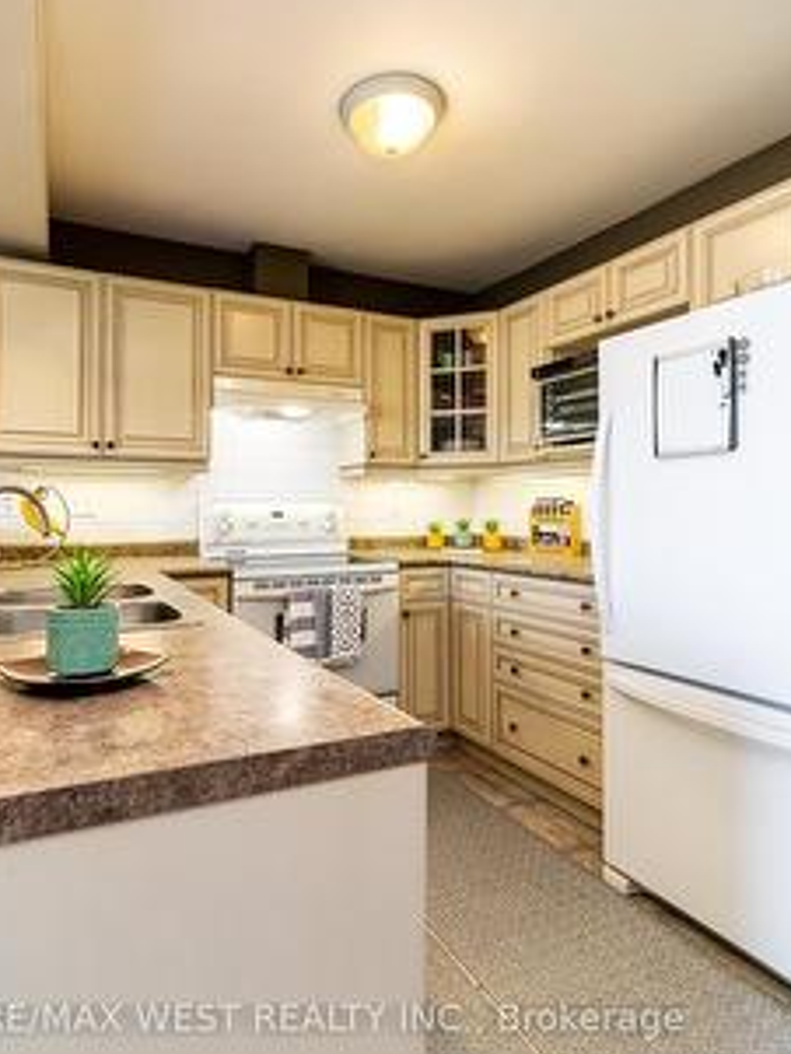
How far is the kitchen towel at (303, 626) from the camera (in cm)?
290.6
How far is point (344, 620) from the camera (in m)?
2.969
